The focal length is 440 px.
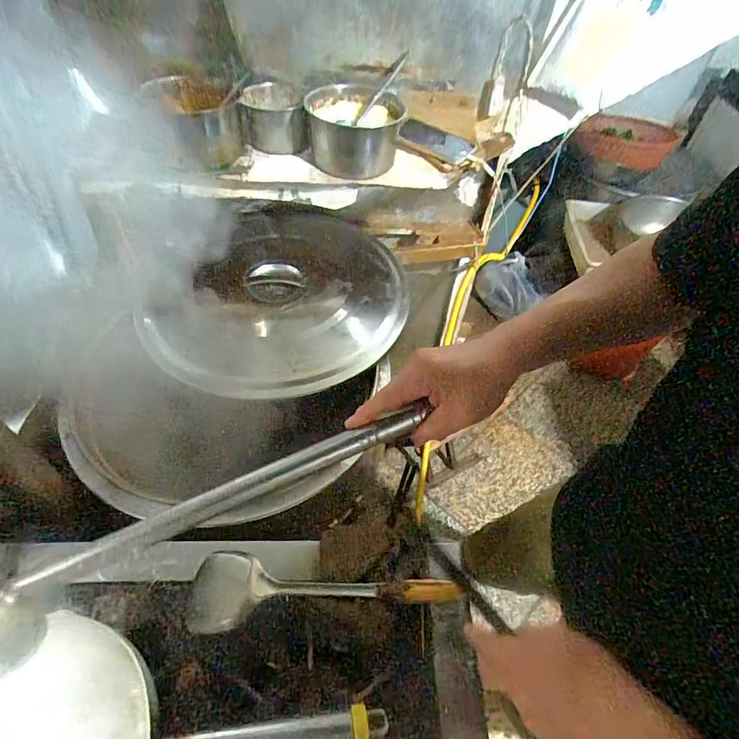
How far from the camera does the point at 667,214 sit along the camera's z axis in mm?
1498

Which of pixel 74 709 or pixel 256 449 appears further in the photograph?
pixel 256 449

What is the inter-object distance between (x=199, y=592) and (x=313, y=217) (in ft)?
2.252

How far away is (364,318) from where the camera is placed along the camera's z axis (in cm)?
82.8

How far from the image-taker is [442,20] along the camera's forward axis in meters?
0.774

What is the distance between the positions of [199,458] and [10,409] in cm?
25.2

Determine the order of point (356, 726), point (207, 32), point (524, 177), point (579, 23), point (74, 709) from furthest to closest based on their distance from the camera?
point (524, 177)
point (579, 23)
point (207, 32)
point (74, 709)
point (356, 726)

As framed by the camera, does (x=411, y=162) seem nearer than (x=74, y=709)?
No

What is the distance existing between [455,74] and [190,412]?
2.492 ft

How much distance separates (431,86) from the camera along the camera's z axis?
32.09 inches

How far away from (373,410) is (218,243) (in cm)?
70.0

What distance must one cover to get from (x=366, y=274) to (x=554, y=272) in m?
1.355

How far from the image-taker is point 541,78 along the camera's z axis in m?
0.805

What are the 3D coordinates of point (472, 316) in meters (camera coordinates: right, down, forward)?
(0.436, -0.227, 1.861)

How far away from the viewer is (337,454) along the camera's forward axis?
410 mm

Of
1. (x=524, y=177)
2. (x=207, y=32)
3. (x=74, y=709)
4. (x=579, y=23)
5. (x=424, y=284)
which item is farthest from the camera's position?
(x=424, y=284)

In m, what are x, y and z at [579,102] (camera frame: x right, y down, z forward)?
(0.403, -0.512, 0.839)

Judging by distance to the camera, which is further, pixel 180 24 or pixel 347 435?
pixel 180 24

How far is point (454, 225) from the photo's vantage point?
1.036 meters

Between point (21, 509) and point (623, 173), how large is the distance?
205.8 cm

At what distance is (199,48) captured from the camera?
0.719 meters

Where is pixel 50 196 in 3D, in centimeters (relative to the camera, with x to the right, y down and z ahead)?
(-54.7, -29.6, 75.1)

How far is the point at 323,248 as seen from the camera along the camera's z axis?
1.019 m
